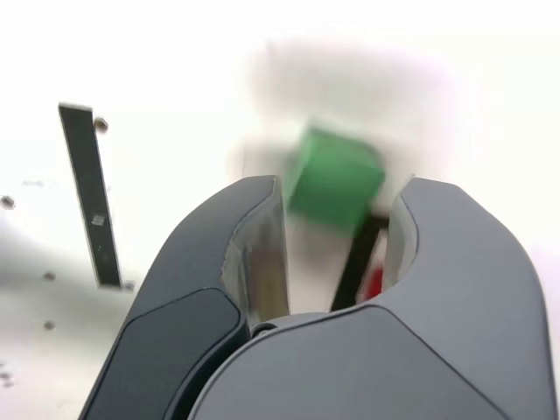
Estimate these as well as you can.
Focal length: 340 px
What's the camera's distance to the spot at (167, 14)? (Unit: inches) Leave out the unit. 6.6
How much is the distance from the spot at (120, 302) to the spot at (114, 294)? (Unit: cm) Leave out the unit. 1.0
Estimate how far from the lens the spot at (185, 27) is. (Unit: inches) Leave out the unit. 6.8
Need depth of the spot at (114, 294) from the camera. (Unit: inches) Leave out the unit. 11.0
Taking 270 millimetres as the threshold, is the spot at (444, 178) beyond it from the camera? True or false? false
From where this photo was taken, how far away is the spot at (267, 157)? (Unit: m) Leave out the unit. 0.208
